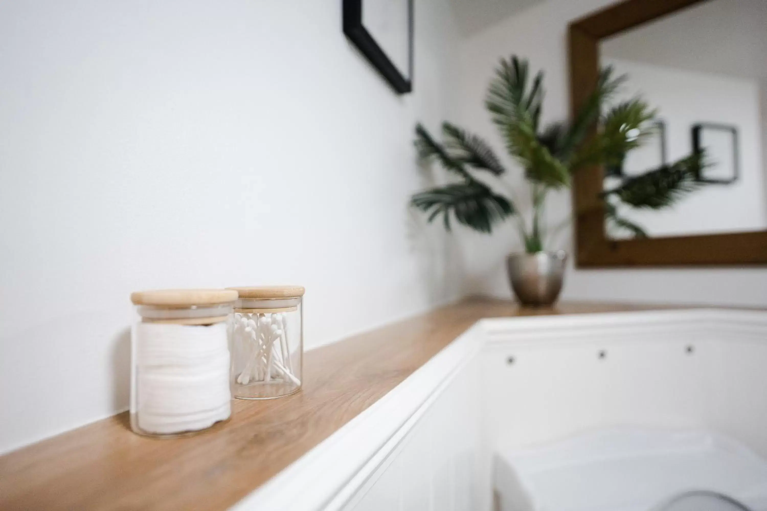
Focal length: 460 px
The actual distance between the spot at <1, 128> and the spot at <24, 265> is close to 112 millimeters.
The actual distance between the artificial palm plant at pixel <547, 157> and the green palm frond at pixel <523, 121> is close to 92 millimeters.
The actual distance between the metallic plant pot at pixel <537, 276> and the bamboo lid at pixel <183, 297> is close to 822 millimeters.
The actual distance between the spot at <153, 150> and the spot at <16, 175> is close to 110 millimeters.
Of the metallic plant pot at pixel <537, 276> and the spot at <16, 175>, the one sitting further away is the metallic plant pot at pixel <537, 276>.
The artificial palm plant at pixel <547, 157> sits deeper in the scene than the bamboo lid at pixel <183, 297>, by 588 millimeters.
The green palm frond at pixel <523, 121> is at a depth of 969 millimeters.
